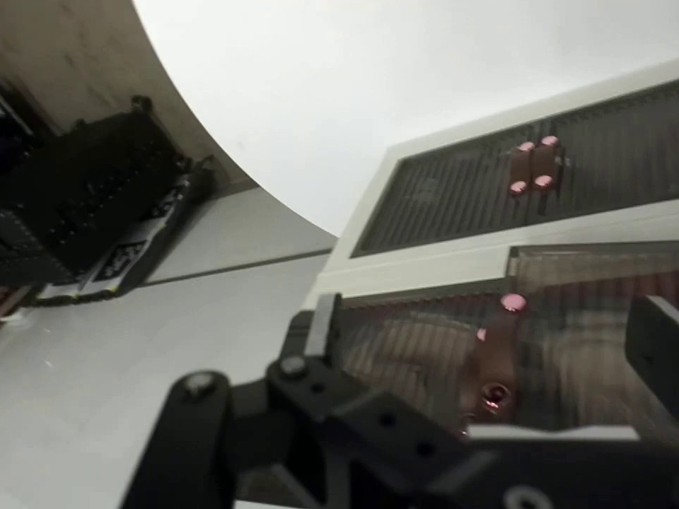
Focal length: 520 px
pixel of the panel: <611, 283>
